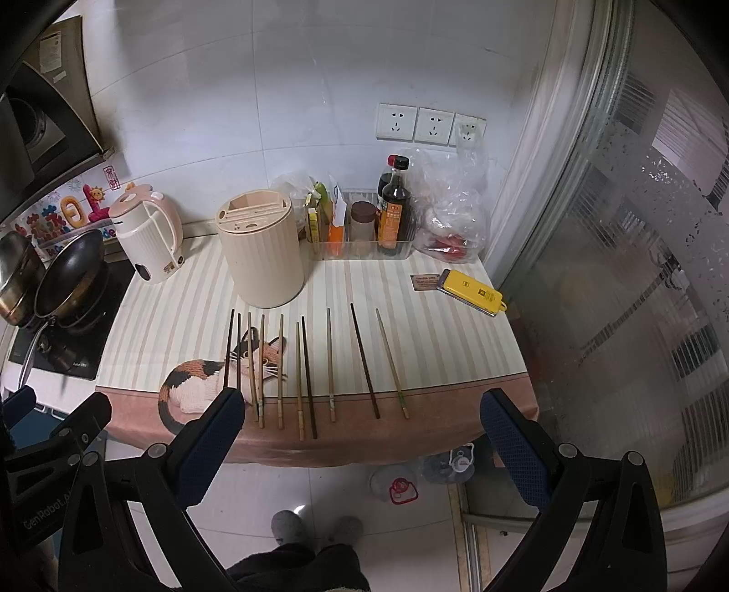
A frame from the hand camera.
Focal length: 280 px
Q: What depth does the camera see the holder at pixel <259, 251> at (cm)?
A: 46.0 centimetres
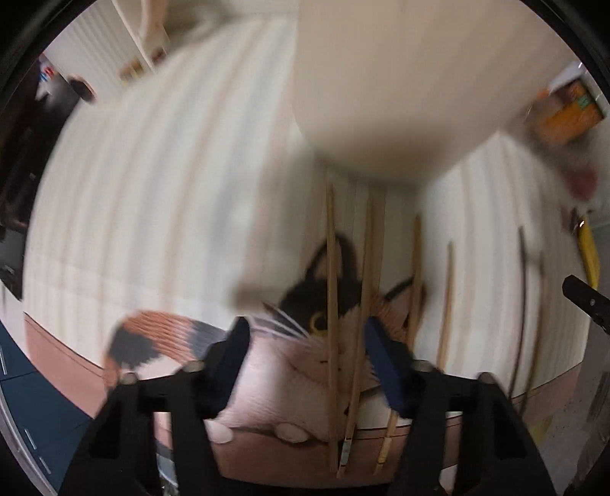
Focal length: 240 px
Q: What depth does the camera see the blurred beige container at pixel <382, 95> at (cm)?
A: 8.7 centimetres
